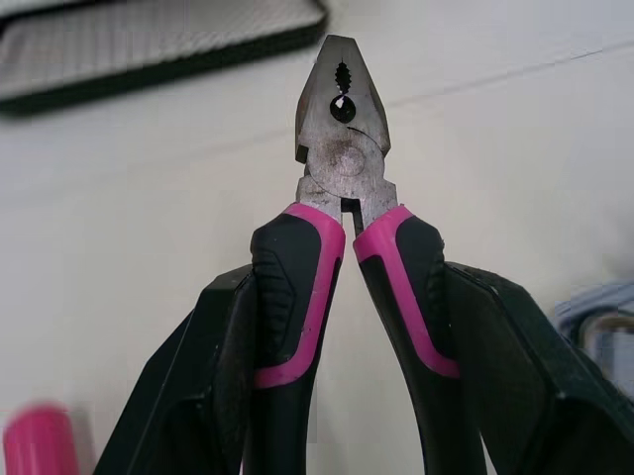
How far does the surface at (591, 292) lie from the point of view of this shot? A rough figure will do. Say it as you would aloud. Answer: One hundred eighty-three millimetres.
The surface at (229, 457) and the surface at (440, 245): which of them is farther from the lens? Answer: The surface at (440, 245).
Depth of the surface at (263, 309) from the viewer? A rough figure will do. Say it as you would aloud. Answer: Seventy-nine millimetres.
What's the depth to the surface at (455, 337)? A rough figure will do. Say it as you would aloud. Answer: Eighty-two millimetres.
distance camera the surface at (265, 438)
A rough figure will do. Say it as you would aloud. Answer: Seventy-three millimetres.
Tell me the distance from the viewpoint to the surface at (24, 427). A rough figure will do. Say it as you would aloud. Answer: One hundred sixty-one millimetres.
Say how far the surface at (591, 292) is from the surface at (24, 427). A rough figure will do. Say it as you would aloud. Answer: Two hundred sixty-one millimetres.
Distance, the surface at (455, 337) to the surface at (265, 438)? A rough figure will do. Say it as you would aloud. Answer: Forty-three millimetres.
